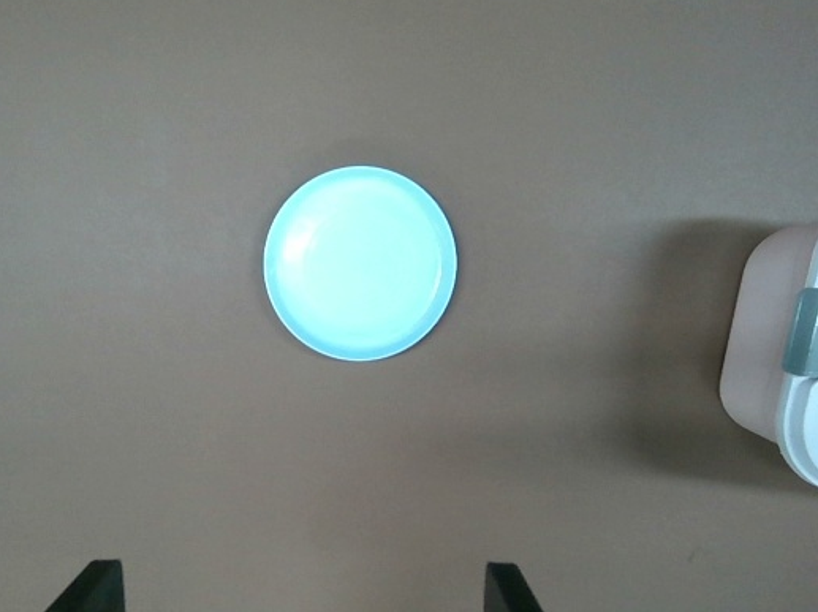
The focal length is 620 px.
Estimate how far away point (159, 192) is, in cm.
60.8
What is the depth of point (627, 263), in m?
0.60
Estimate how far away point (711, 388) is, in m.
0.61
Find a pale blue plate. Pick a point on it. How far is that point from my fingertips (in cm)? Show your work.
Where the fingertips would meet: pixel (303, 597), depth ≈ 16.4 cm
Pale blue plate: pixel (359, 255), depth ≈ 60.0 cm
Forward = object depth - fingertip depth = 60.0 - 16.4 = 43.6 cm
Right of the fingertips ≈ 2.8 cm
Down from the fingertips ≈ -17.0 cm
Distance = sqrt(forward^2 + right^2 + down^2) = sqrt(43.6^2 + 2.8^2 + (-17.0)^2) = 46.9 cm
